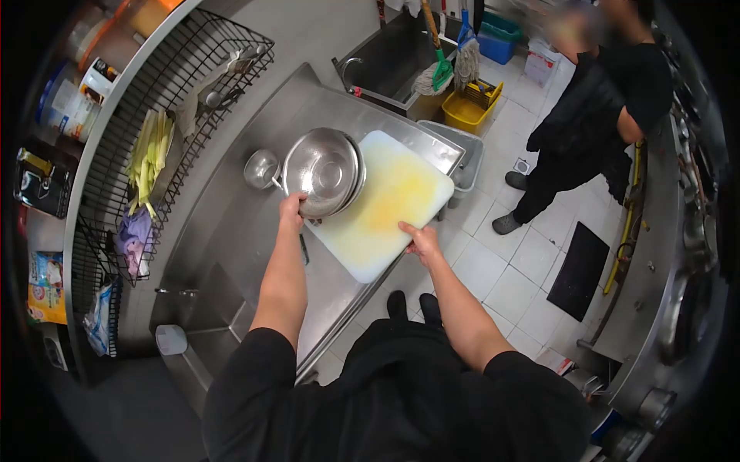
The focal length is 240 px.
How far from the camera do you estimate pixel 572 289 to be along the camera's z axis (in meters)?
1.15

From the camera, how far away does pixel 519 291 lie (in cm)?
127.5

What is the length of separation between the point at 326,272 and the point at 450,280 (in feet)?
1.28

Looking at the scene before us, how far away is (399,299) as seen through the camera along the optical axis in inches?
56.41

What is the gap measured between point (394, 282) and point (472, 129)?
114.3 centimetres

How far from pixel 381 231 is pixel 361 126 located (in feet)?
1.32

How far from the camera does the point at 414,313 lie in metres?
1.39

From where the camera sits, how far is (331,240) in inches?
27.42

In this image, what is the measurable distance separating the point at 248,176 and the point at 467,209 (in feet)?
4.10

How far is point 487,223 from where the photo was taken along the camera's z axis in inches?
54.96

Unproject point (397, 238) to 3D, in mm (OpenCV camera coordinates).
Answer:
(65, 42, 637)

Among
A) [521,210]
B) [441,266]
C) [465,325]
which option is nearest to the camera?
[465,325]

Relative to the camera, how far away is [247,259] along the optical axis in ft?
2.57

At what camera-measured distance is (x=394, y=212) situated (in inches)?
26.00

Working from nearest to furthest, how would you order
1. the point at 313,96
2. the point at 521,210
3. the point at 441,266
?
the point at 441,266 < the point at 313,96 < the point at 521,210

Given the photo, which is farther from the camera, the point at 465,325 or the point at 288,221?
the point at 288,221

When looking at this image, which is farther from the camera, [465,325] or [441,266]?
[441,266]

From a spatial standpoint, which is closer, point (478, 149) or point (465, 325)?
point (465, 325)

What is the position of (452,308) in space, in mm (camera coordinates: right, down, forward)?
(161, 176, 444)

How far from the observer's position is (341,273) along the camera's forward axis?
2.320 ft

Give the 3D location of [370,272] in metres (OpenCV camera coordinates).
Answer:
(-0.010, 0.136, 0.647)

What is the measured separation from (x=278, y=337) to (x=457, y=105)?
187.5 cm

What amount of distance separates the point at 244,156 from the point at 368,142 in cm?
48.8
